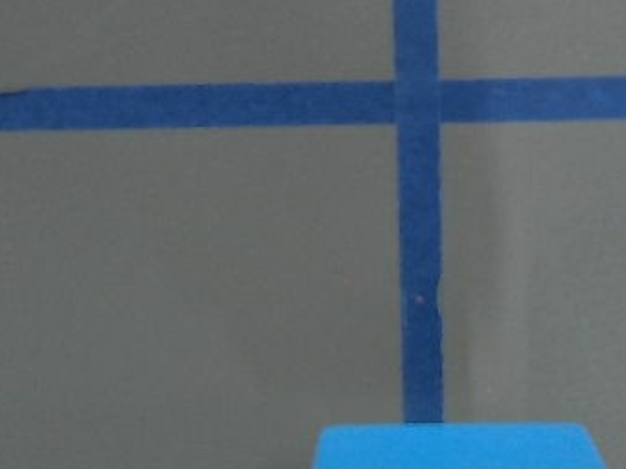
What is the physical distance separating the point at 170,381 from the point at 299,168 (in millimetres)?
60

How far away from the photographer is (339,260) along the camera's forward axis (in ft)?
0.656

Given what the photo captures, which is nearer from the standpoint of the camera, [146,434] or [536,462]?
[536,462]

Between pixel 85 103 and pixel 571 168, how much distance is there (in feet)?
0.370

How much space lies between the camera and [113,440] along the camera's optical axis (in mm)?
213

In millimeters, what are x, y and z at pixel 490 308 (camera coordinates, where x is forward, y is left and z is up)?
(199, -42, -17)

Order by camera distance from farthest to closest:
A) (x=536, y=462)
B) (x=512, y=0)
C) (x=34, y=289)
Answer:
(x=34, y=289) > (x=512, y=0) > (x=536, y=462)

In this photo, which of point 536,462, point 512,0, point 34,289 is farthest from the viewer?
point 34,289

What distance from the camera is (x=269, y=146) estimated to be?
197 mm

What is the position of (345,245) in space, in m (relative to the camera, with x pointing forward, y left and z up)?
(0.199, -0.008, -0.003)

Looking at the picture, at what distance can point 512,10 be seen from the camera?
7.32 inches

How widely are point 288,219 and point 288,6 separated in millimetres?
49

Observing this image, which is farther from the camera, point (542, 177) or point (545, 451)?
point (542, 177)

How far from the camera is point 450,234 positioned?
19.6cm

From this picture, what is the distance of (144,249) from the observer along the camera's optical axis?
8.03 inches

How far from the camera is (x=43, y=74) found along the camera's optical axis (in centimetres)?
19.9

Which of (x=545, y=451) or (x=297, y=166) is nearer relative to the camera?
(x=545, y=451)

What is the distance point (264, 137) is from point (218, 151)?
0.44 inches

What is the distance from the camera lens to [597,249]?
194mm

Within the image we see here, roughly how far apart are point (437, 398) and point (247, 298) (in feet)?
0.168

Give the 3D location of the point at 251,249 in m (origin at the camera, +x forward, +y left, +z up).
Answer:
(0.201, 0.014, -0.003)

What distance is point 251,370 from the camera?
20.7cm

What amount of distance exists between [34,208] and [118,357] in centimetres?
4.0
